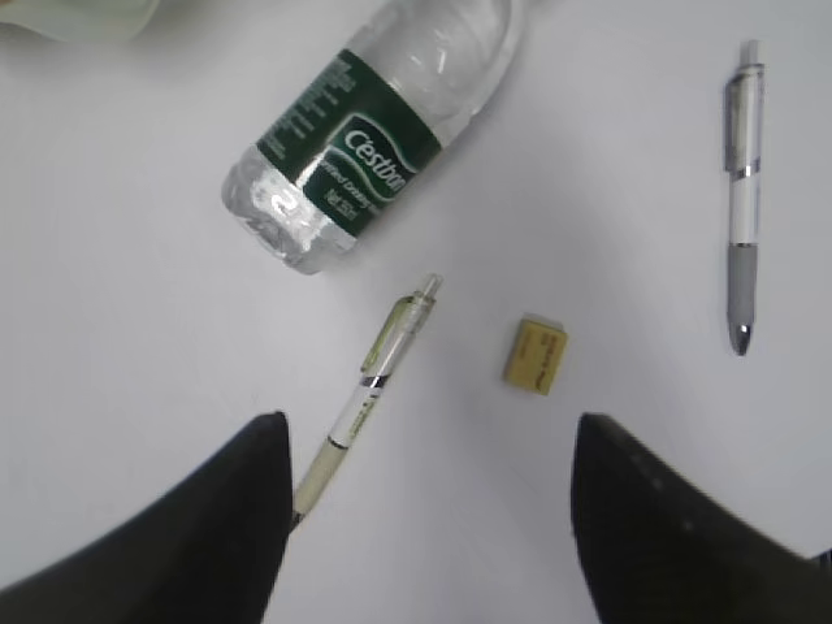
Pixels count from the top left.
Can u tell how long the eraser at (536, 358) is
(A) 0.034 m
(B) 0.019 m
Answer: A
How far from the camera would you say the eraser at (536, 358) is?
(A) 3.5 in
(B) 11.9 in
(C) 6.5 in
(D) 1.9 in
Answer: B
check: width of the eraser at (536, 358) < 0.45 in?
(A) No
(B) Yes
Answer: A
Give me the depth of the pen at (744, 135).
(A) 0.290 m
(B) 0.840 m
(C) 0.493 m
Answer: A
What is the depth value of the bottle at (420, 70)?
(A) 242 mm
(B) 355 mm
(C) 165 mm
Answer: A
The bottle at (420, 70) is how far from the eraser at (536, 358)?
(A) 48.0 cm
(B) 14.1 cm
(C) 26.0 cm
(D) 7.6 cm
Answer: B
